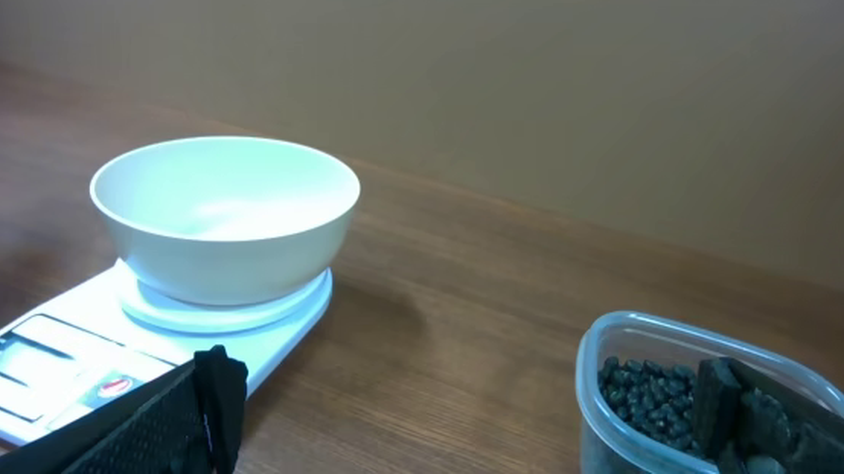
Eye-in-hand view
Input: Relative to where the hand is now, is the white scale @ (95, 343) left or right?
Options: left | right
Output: left
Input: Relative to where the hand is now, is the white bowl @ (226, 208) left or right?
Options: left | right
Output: left
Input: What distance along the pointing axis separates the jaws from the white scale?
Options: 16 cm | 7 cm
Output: 16 cm
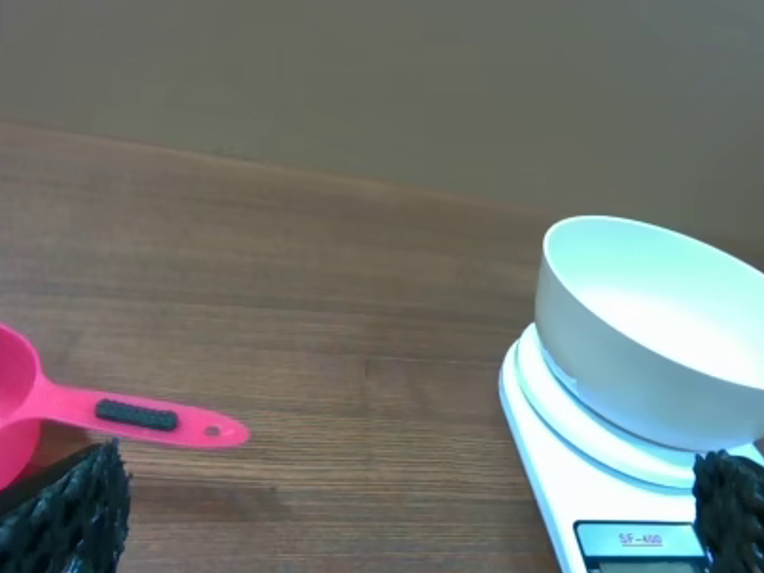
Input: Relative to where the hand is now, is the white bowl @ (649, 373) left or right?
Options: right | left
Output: right
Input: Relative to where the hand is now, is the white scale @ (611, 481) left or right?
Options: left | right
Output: right
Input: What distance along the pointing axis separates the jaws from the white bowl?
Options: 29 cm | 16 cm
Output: 16 cm
